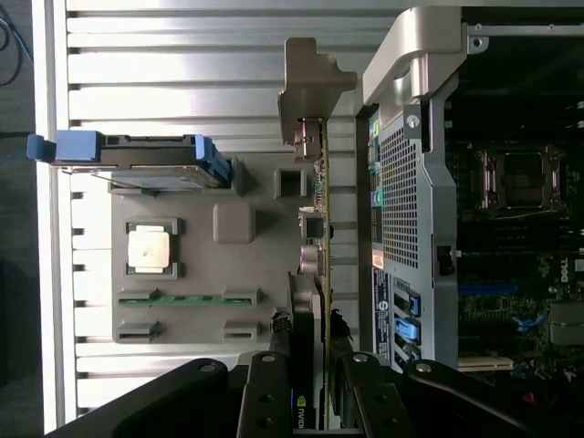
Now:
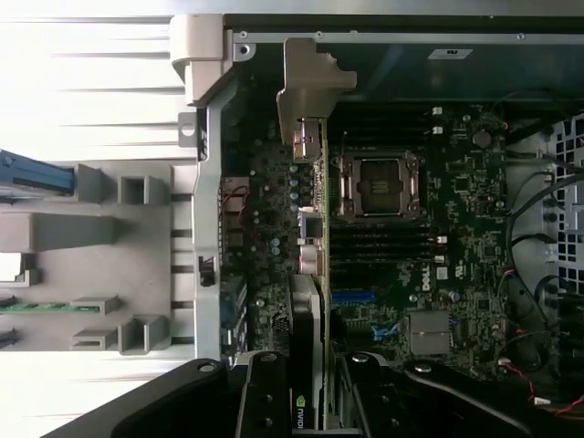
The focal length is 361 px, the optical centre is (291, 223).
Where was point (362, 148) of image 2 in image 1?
[505, 142]
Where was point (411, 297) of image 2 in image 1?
[551, 289]
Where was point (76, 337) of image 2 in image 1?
[226, 329]
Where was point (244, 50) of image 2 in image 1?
[476, 43]
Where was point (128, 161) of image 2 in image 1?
[269, 154]
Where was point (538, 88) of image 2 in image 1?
out of view
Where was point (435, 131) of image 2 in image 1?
[581, 125]
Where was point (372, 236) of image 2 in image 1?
[514, 229]
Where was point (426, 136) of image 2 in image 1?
[567, 130]
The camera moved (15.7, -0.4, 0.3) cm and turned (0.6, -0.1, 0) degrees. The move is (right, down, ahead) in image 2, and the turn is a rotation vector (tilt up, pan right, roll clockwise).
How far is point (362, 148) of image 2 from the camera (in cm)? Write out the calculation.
In image 1: (505, 142)
Lens distortion: small
Corrected for the turn = (505, 142) rotated by (-0.6, 0.1, 0) degrees = (505, 146)
Disparity in x = 505 - 362 = 143 px
Pixels from centre = 505 - 291 = 214 px
Depth = (focal length * move right - pixels from centre * move ahead) / disparity = (361 * 15.7 - 214 * 0.3) / 143 = (5667.7 - 64.2) / 143 = 5603.5 / 143 = 39.2 cm
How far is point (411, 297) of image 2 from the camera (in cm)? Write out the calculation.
In image 1: (551, 289)
Lens distortion: small
Corrected for the turn = (551, 289) rotated by (-0.6, 0.1, 0) degrees = (552, 293)
Disparity in x = 552 - 411 = 141 px
Pixels from centre = 552 - 291 = 261 px
Depth = (focal length * move right - pixels from centre * move ahead) / disparity = (361 * 15.7 - 261 * 0.3) / 141 = (5667.7 - 78.3) / 141 = 5589.4 / 141 = 39.6 cm
